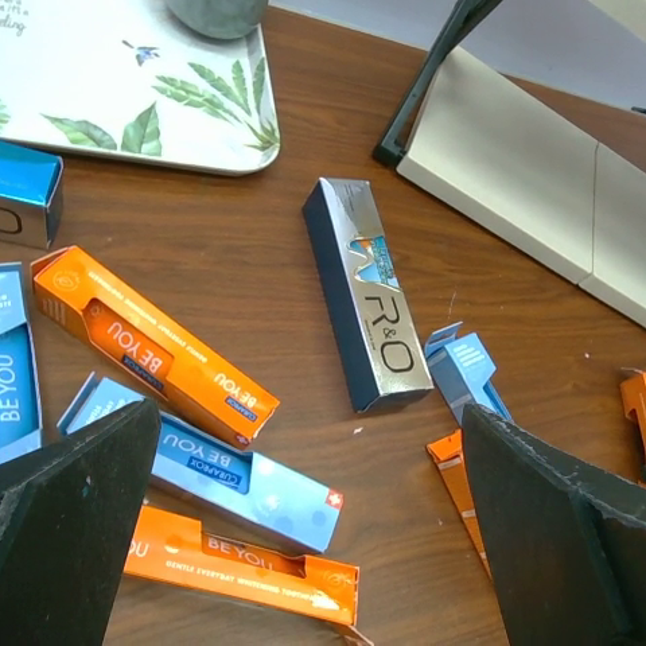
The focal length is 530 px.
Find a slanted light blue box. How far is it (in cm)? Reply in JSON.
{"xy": [460, 366], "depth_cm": 40.6}
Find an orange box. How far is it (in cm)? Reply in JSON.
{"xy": [171, 551], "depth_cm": 26.7}
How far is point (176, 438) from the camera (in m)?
0.309
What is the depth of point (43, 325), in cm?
32.6
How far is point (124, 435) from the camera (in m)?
0.122
